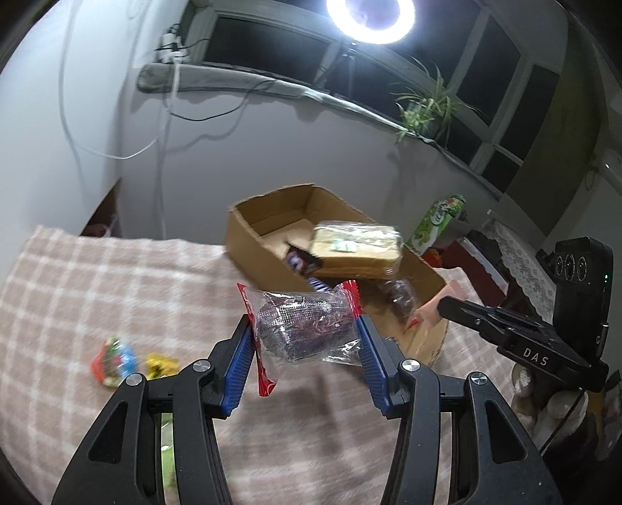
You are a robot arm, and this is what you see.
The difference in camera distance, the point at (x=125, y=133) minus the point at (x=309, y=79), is -65.1 cm.
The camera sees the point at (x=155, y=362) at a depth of 15.5 cm.
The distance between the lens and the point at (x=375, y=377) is 8.0 cm.
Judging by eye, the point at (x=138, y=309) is 18.5 cm from the camera.
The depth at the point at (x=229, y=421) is 15.1 cm.
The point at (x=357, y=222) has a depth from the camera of 31.3 cm.
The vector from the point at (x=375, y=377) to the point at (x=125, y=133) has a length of 72.4 cm.
